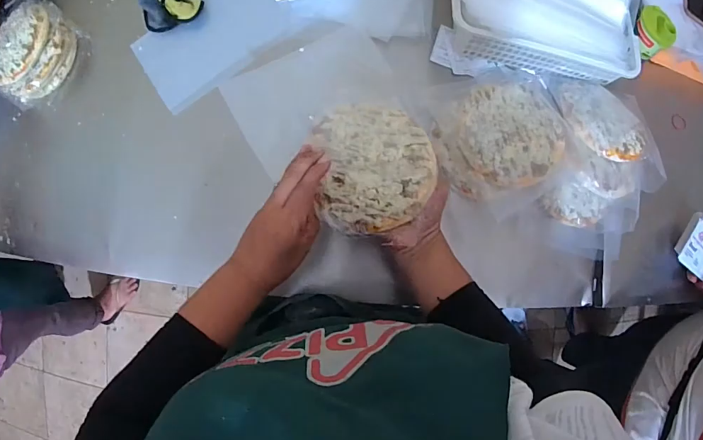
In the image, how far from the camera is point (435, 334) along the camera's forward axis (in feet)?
1.04

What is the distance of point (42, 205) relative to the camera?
0.58 meters

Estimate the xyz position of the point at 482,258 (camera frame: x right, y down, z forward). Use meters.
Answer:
(0.179, 0.054, 0.576)

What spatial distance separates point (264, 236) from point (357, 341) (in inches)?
6.07

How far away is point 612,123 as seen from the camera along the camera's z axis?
542mm

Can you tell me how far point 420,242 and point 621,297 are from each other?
1.266 feet

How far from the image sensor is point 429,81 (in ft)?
2.01

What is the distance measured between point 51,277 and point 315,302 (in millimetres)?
742

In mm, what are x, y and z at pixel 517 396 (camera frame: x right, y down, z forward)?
(110, 116, 253)

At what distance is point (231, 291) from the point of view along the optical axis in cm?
39.9

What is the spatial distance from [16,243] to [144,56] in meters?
0.39

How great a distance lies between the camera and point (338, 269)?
666mm

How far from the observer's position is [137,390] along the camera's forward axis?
14.34 inches

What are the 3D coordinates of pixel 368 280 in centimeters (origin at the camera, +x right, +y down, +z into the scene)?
(2.6, 9.1, 65.0)

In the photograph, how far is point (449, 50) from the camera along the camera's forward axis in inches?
24.35

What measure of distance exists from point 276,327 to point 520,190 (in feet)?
1.22

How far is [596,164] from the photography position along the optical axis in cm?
54.6

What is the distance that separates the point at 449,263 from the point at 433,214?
0.06m
